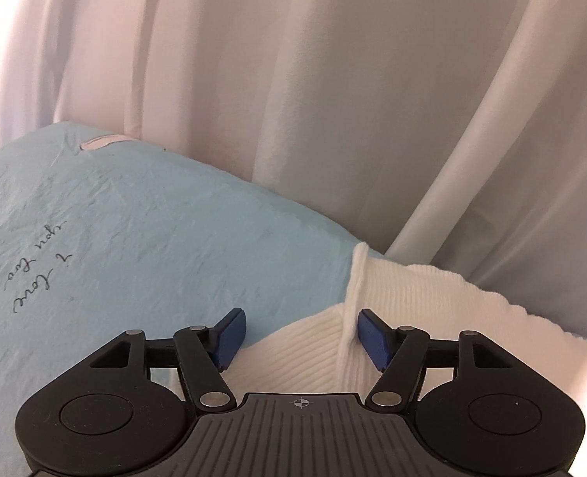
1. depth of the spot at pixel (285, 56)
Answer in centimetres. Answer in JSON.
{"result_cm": 23}
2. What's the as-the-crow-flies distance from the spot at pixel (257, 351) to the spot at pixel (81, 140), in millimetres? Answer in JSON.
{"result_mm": 353}
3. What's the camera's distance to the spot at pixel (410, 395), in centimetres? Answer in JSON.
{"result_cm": 6}
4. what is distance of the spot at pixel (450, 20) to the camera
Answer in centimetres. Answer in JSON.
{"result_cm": 17}
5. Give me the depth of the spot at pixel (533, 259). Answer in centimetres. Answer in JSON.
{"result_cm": 28}
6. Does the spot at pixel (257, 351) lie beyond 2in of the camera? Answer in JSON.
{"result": true}
